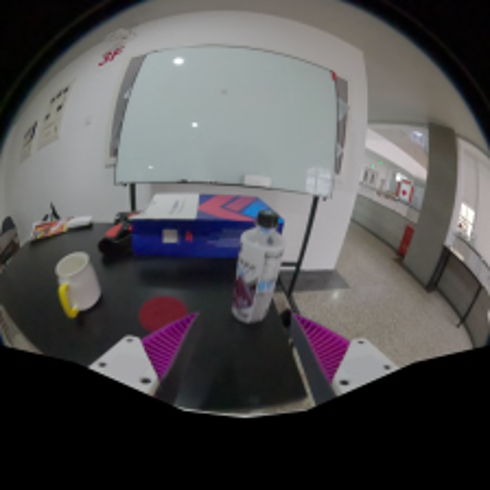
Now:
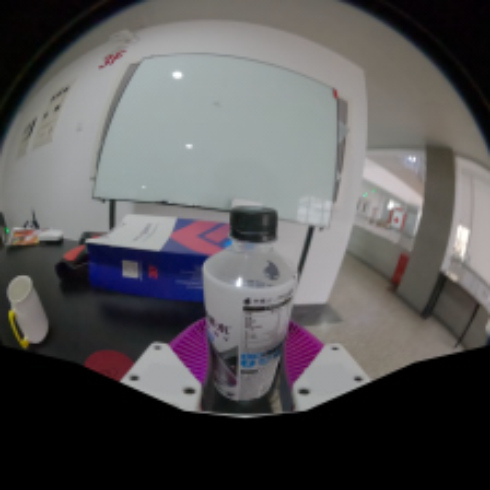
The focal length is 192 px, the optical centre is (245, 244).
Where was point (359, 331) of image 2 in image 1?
[365, 297]
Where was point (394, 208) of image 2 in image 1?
[402, 181]
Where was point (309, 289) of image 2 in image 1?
[316, 256]
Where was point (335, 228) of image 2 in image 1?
[340, 198]
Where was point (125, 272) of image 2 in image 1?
[166, 238]
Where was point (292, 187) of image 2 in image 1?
[296, 161]
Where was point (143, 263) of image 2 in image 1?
[180, 230]
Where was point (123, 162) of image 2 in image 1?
[141, 149]
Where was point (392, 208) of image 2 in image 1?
[400, 181]
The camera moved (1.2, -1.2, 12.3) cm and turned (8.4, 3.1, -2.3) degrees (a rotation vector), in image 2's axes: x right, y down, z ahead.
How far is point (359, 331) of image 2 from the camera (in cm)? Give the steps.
In image 1: (365, 297)
Lens distortion: too large to triangulate
Depth ≈ 149.2 cm
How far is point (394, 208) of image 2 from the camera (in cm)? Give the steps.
In image 1: (402, 181)
Lens distortion: too large to triangulate
Depth ≈ 342.5 cm
